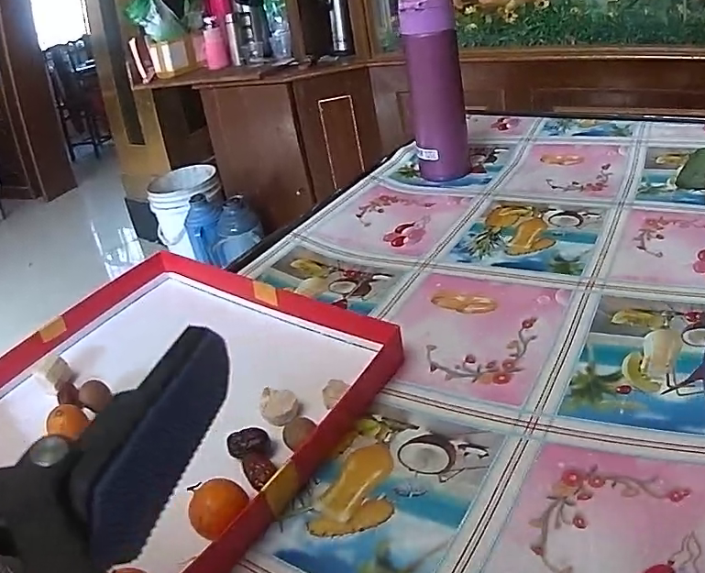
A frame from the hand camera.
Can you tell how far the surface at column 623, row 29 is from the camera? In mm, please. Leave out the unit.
1193

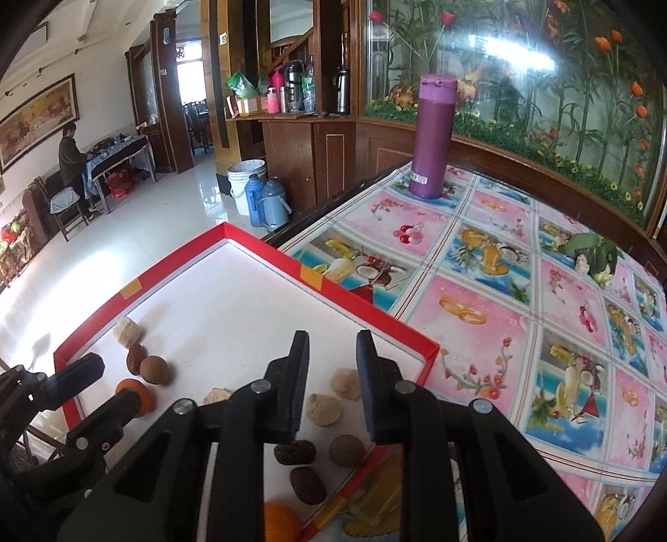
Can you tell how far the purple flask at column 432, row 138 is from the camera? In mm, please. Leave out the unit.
346

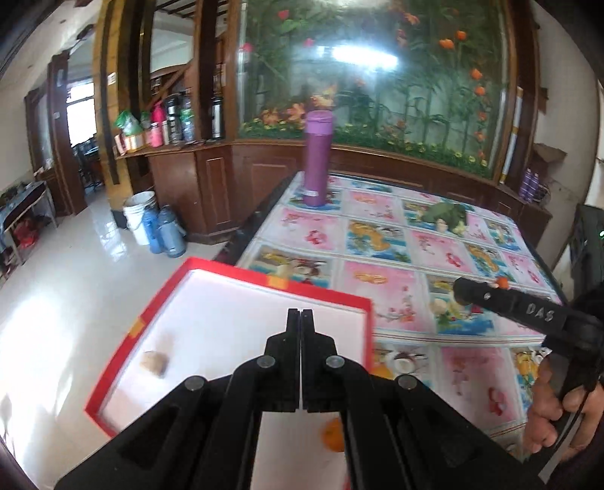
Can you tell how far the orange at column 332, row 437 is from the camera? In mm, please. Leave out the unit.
150

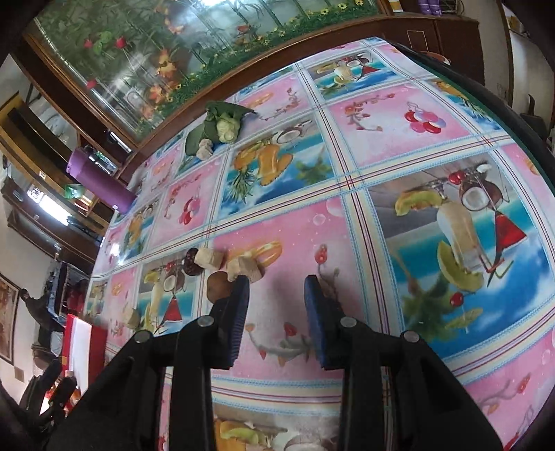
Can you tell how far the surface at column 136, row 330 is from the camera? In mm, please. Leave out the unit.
203

